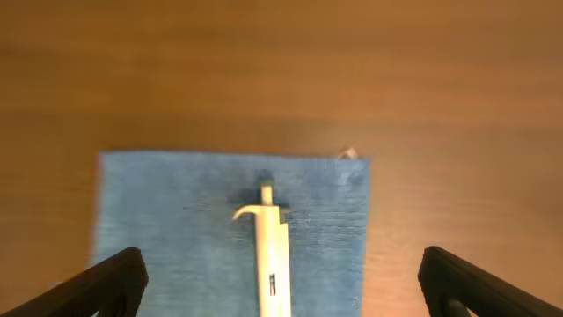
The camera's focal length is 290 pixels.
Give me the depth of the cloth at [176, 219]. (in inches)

Roughly 11.8 in.

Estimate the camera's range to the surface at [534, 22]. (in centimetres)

Close to 29.7 cm.

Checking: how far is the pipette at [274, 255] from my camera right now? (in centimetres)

Approximately 26.8 cm.

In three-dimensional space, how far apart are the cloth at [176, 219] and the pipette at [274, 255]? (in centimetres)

~11.1 cm

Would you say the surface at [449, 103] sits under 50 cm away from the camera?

Yes.

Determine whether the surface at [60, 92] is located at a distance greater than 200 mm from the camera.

Yes.

